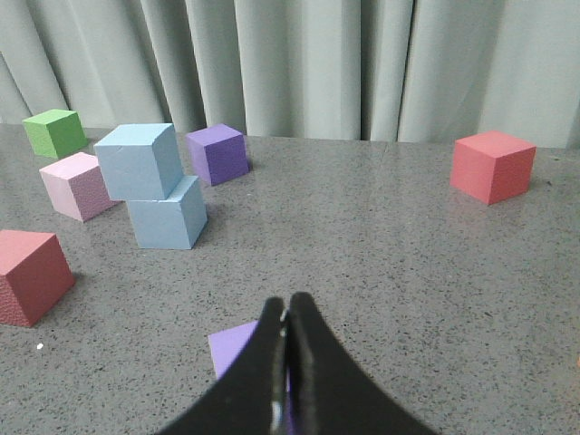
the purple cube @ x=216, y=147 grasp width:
77 mm
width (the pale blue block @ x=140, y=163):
77 mm
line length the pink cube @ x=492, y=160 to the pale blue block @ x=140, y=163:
371 mm
